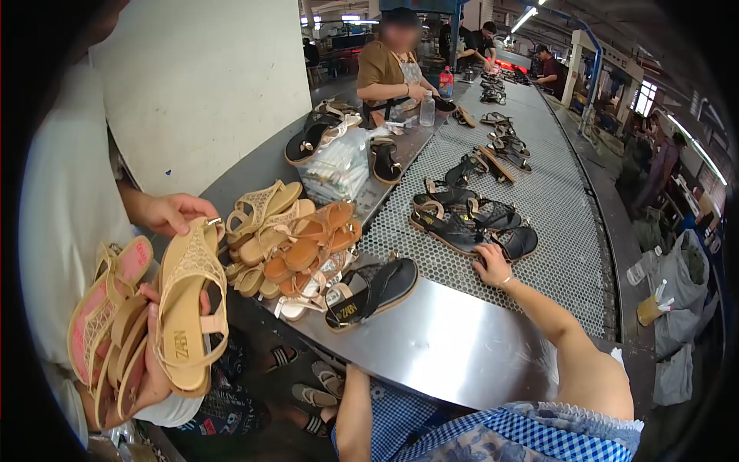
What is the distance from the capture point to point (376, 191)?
720mm

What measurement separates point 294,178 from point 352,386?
1.829 feet

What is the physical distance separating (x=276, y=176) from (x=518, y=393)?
0.769 metres

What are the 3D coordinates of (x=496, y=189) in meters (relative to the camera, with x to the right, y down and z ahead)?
(0.416, -0.178, 0.760)

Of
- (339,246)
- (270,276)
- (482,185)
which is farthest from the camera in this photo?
(482,185)

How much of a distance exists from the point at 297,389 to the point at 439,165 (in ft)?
3.950

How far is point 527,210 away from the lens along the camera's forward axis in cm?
69.5

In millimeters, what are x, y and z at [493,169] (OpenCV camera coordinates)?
(429, -263, 793)

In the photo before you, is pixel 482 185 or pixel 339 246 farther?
pixel 482 185

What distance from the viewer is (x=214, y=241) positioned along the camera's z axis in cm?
25.9

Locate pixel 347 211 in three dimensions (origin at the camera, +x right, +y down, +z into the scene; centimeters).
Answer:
(-7.8, -6.7, 55.8)

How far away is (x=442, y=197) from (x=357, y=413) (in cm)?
62.5

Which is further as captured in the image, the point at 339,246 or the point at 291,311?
the point at 339,246

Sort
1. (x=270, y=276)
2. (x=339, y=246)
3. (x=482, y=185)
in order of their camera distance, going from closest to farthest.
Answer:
1. (x=270, y=276)
2. (x=339, y=246)
3. (x=482, y=185)

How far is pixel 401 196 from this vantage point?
2.459ft

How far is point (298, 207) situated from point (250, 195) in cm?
12.5

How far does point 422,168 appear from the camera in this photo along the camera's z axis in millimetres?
832

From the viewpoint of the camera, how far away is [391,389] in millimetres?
498

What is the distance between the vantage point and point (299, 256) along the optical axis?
0.457 metres

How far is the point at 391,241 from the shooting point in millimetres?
646

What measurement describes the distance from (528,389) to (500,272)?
28.2cm

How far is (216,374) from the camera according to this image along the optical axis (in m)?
0.385
